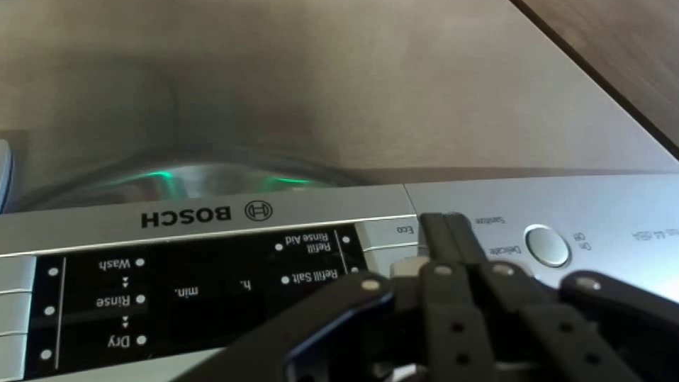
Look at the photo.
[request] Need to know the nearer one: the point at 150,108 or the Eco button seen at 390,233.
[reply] The Eco button seen at 390,233 is closer.
